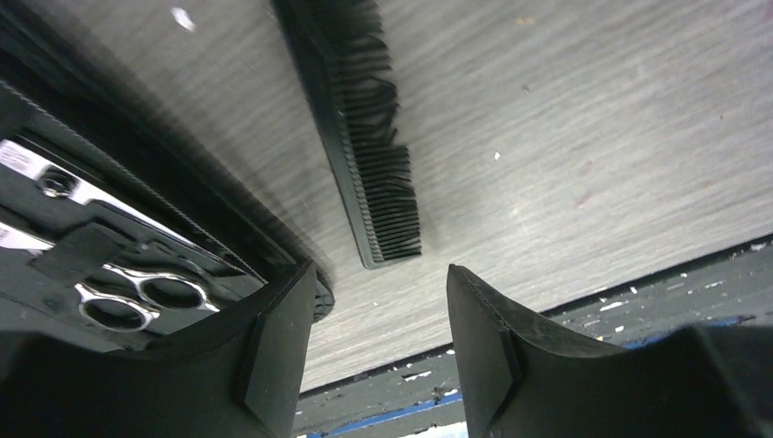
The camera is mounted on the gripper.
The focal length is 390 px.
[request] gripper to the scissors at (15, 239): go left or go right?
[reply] left
